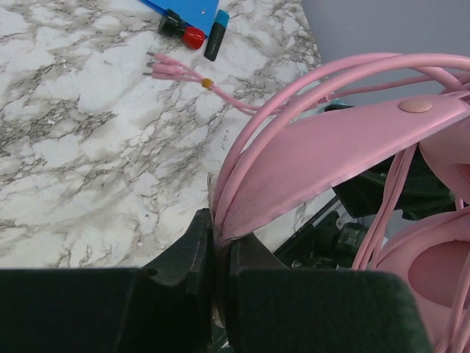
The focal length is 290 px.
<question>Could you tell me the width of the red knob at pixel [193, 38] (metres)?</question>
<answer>around 0.035 m</answer>
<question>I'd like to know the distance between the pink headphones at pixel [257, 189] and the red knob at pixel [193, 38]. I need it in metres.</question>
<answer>around 0.487 m</answer>
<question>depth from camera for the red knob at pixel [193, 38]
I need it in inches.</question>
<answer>around 20.3 in</answer>
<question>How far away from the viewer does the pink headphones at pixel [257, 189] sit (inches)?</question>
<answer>around 4.3 in</answer>
